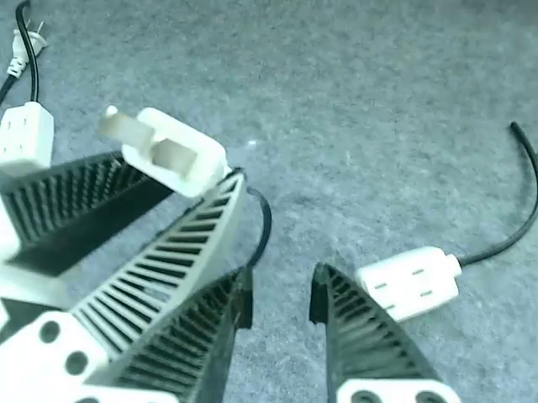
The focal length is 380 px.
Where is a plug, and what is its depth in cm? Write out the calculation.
Location: (163, 147)
Opposite edges: (105, 113), (219, 180)
Size in pixels = sqrt((219 - 105)^2 + (180 - 113)^2) = 132 px
Physical size: about 3.5 cm
Depth = focal length * physical size / size in pixels = 380 * 3.5 / 132 = 10.1 cm
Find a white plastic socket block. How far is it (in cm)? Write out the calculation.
Location: (409, 283)
Opposite edges: (401, 253), (422, 312)
Size in pixels = sqrt((422 - 401)^2 + (312 - 253)^2) = 63 px
Physical size: about 3.3 cm
Depth = focal length * physical size / size in pixels = 380 * 3.3 / 63 = 19.9 cm
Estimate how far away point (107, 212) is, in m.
0.12
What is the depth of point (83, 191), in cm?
11.5
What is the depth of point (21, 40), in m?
0.31
